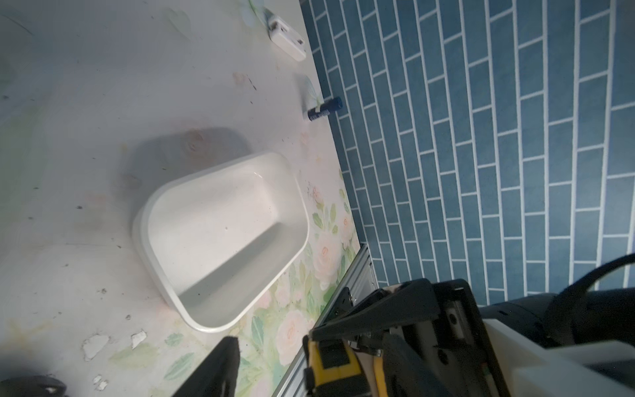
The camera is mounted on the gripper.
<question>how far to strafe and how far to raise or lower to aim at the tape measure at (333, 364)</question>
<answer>right 14 mm, down 50 mm</answer>
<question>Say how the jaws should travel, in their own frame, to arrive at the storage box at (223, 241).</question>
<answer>left 128 mm, down 95 mm, forward 213 mm</answer>
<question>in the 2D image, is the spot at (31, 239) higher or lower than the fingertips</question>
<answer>higher</answer>
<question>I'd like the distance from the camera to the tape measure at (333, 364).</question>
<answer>around 135 mm</answer>
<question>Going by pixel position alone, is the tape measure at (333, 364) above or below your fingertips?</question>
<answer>below</answer>
